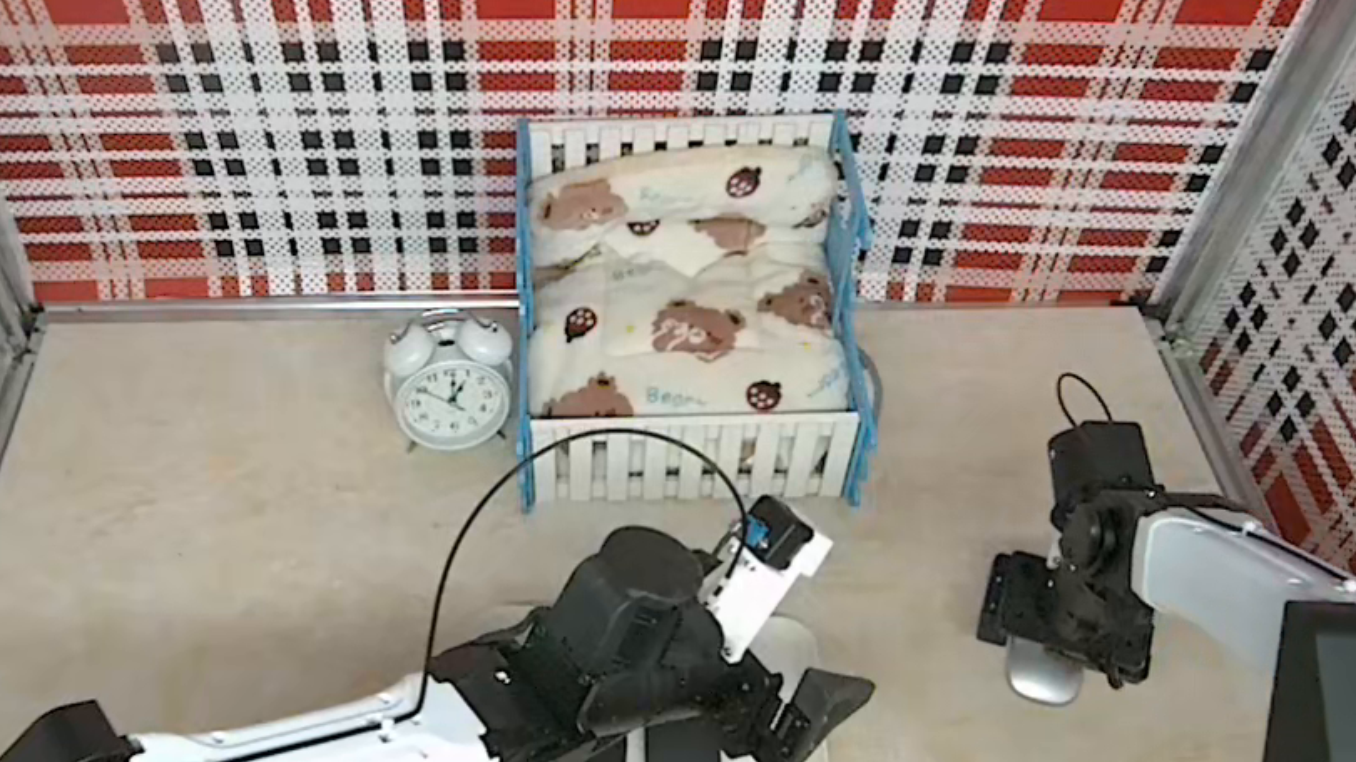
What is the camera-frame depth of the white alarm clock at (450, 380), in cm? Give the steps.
Actual size ≈ 13.4 cm
Edge pixels: (450, 308), (450, 452)
Size in the image = 452 - 308 = 144 px
Focal length ≈ 1220 px
Depth = focal length × actual size / size in the image = 1220 × 13.4 / 144 = 113.5 cm
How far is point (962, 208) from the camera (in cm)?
120.1
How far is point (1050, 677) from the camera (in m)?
0.998
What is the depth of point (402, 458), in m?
1.116
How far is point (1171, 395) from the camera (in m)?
1.167
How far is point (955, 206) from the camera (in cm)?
120.2
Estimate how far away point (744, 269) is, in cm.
114.7
